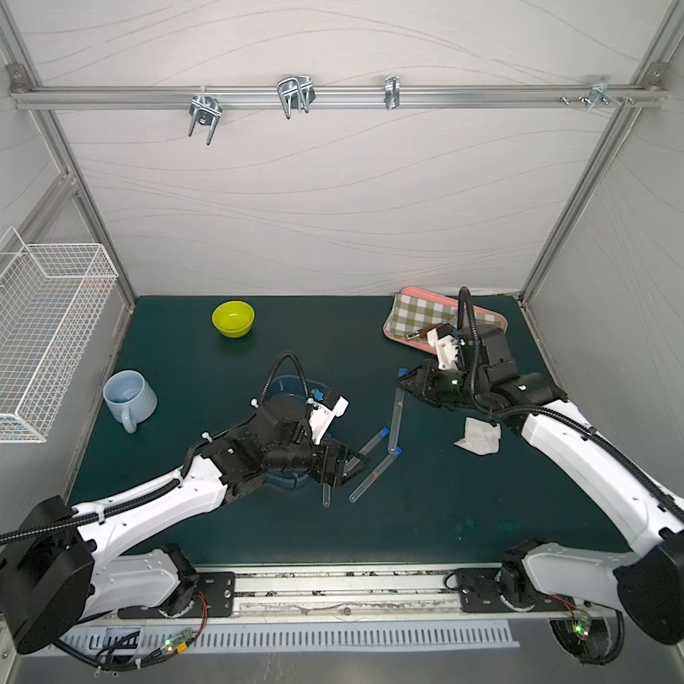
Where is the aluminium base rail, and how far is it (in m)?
(261, 595), 0.764 m
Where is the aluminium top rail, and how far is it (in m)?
(20, 98), 0.788 m
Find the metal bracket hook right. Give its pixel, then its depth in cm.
(599, 92), 78.0 cm
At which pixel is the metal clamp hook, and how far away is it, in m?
(294, 93), 0.784 m
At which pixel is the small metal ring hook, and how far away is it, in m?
(392, 98), 0.794 m
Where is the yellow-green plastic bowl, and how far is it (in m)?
(232, 318), 1.146 m
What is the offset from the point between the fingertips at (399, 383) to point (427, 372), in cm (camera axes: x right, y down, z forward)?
2.4, -3.0, -10.5
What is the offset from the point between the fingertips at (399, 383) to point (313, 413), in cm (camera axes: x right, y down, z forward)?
-16.5, 3.9, -10.2
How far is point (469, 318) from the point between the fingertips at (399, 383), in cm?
23.3
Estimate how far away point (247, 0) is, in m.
0.73
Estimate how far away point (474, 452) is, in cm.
92.4
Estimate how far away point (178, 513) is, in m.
0.51
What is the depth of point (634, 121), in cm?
86.1
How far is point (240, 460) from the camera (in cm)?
59.4
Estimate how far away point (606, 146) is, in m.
0.90
